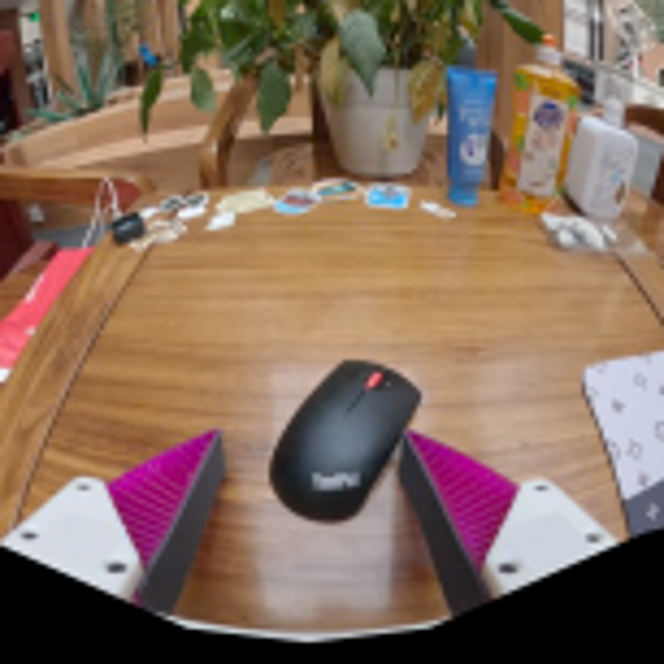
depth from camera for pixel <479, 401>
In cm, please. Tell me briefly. In camera coordinates, pixel <479, 401> has a depth of 22.7 cm.
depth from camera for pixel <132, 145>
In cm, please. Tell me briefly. In camera coordinates, pixel <132, 145> has a depth of 140.7 cm.
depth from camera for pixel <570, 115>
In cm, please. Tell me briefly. In camera coordinates, pixel <570, 115> has a depth of 30.6 cm.
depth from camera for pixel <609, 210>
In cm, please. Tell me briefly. In camera coordinates, pixel <609, 210> has a depth of 38.6 cm.
